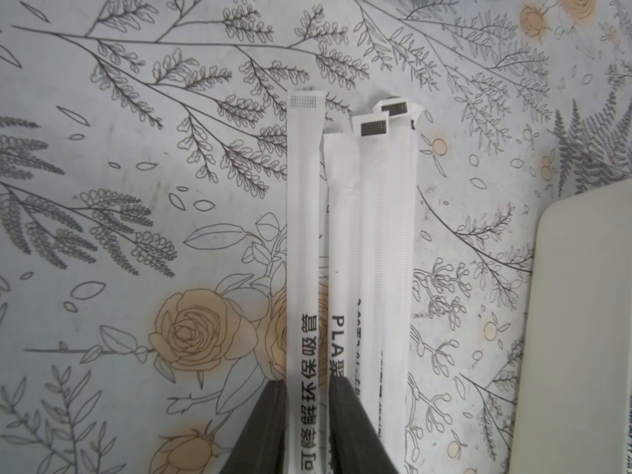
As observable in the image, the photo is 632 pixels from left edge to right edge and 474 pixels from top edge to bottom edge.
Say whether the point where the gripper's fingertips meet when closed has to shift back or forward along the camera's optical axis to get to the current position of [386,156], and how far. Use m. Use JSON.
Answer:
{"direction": "forward", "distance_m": 0.020}

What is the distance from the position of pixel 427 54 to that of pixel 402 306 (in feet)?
0.369

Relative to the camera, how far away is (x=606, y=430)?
10.3 cm

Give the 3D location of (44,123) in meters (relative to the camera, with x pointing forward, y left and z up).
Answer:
(0.076, 0.082, 0.032)

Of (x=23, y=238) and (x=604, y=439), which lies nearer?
(x=23, y=238)

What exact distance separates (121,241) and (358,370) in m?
0.094

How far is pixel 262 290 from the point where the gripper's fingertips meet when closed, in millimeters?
36

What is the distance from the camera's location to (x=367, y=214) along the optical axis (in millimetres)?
110

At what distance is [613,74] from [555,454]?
8.85 inches

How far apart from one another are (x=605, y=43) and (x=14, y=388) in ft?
1.118

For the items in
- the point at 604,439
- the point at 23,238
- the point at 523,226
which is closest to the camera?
the point at 23,238

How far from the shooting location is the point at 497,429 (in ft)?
0.444

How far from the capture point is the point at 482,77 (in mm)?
145

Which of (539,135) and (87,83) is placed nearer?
(87,83)

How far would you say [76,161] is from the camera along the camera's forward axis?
79 millimetres

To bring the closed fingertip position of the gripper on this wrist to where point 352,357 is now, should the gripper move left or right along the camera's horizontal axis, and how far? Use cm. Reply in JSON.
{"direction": "right", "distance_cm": 1.8}

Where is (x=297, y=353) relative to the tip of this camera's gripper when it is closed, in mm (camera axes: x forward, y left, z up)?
(2, 2, 11)

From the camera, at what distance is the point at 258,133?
0.100m

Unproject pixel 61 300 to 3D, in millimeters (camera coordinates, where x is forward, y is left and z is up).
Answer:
(75, 76, -18)

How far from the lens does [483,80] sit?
0.145 meters

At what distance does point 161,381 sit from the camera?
0.275ft

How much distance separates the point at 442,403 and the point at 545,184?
0.420 ft

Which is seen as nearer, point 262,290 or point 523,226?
point 262,290

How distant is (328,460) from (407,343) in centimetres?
5.2

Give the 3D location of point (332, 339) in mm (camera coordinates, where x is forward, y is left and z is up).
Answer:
(101, -6, -36)

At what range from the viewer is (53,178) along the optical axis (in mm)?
76

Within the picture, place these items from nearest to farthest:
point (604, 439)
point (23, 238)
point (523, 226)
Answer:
point (23, 238)
point (604, 439)
point (523, 226)
